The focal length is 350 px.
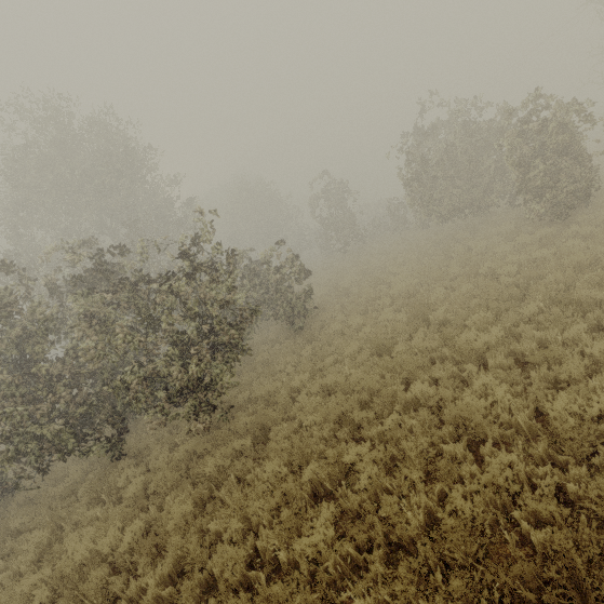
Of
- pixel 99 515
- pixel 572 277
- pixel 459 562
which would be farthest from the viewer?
pixel 572 277

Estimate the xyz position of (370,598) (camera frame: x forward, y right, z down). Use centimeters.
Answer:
(433, 81, 359)

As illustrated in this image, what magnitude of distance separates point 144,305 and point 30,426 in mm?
4453

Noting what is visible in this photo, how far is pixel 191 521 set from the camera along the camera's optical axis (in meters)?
6.61

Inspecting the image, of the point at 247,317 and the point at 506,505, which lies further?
the point at 247,317

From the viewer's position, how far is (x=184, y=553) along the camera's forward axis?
19.8 ft

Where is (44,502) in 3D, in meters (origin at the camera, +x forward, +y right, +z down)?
(9.73, -7.41, 5.77)

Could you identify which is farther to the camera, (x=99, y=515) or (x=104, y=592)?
(x=99, y=515)

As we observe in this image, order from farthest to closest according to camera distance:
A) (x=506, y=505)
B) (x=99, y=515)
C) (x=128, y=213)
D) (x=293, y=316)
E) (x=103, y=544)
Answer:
1. (x=128, y=213)
2. (x=293, y=316)
3. (x=99, y=515)
4. (x=103, y=544)
5. (x=506, y=505)

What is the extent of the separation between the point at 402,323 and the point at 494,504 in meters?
7.07

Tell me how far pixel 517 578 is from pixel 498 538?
0.83 meters

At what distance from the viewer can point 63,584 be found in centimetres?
622

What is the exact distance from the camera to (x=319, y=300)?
18007 mm

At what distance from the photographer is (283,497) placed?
5.89 metres

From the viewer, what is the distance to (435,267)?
15231mm

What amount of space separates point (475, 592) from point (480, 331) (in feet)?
18.3

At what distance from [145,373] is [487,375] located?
774 cm

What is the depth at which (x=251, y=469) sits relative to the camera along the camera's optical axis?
24.8ft

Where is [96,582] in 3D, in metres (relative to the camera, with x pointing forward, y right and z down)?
(6.20, -3.72, 5.07)

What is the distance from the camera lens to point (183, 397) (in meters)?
9.03

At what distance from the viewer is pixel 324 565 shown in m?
4.65

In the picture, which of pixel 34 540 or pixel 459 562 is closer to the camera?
pixel 459 562

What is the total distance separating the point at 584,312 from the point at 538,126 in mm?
8938
